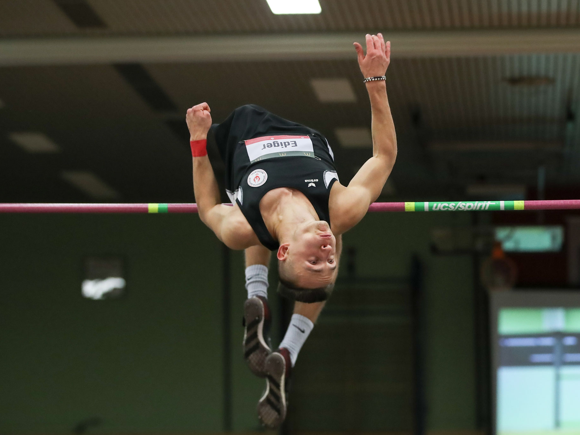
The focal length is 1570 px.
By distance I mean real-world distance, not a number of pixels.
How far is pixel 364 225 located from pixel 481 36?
9.09 m

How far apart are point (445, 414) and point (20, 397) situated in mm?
5243

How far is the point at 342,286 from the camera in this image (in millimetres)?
18626

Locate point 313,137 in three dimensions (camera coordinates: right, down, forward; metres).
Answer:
(0.10, -0.34, 6.60)

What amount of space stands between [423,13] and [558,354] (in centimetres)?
827

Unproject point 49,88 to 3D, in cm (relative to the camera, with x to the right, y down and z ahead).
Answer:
(-188, -101, 1229)

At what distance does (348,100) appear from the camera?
1263 cm

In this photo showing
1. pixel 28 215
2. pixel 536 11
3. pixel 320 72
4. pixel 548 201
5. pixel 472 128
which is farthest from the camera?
pixel 28 215

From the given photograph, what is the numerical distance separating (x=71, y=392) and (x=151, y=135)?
5740mm

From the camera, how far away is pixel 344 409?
1864 centimetres

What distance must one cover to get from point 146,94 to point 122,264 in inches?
277

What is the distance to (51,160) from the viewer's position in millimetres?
16386

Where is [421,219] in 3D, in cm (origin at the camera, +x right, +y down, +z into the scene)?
(157, 3, 1878)

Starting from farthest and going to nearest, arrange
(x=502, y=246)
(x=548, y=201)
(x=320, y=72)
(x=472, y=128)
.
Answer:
(x=502, y=246) → (x=472, y=128) → (x=320, y=72) → (x=548, y=201)

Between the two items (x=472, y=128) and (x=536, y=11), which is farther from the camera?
(x=472, y=128)

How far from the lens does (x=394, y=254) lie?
18768 mm

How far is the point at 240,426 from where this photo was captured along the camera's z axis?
18.9 metres

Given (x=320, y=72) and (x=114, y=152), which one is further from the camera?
(x=114, y=152)

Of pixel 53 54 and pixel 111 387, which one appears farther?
pixel 111 387

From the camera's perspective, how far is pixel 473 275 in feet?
61.0

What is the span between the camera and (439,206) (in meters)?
6.83

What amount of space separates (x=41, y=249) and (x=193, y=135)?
44.2 feet

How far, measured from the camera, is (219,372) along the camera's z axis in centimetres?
1898
